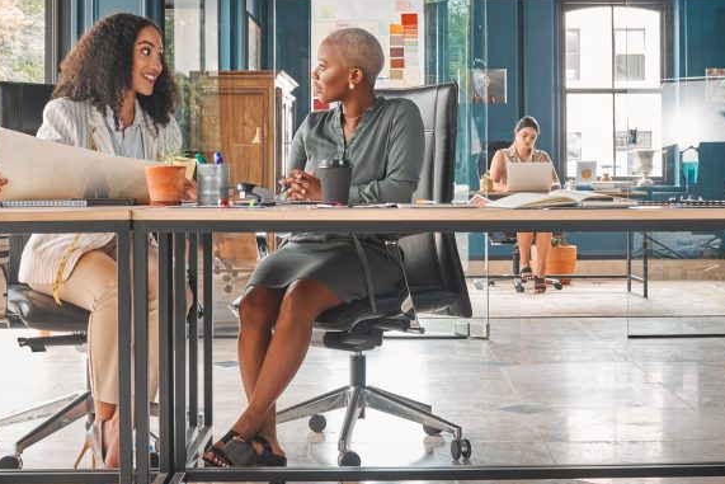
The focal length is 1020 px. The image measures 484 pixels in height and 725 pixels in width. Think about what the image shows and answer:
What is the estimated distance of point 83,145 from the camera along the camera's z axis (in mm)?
2971

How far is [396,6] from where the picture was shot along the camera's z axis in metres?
5.78

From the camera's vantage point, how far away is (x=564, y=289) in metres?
8.50

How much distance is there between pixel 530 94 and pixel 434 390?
21.7 feet

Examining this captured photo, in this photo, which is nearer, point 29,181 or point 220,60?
point 29,181

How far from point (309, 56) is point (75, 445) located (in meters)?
3.25

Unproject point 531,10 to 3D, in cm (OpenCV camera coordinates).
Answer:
(172, -236, 1020)

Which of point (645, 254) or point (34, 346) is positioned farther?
point (645, 254)

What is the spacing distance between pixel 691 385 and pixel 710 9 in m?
2.49

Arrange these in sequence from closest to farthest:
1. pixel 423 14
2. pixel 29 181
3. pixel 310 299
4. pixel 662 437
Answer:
pixel 29 181, pixel 310 299, pixel 662 437, pixel 423 14

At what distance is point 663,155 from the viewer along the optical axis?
5859mm

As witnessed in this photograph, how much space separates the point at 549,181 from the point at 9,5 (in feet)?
15.1

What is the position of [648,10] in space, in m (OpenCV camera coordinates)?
(1.61, -1.30, 5.62)

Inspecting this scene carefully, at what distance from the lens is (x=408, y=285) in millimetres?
3078

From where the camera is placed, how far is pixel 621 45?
237 inches

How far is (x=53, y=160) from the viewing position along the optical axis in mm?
2244

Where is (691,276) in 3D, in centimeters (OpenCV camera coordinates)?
(190, 20, 581)

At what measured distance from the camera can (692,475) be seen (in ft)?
7.92

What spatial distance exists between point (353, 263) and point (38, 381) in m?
2.02

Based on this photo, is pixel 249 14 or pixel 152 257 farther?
pixel 249 14

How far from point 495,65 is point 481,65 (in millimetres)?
4572

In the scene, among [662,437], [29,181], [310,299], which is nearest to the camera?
[29,181]

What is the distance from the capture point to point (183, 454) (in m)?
2.56
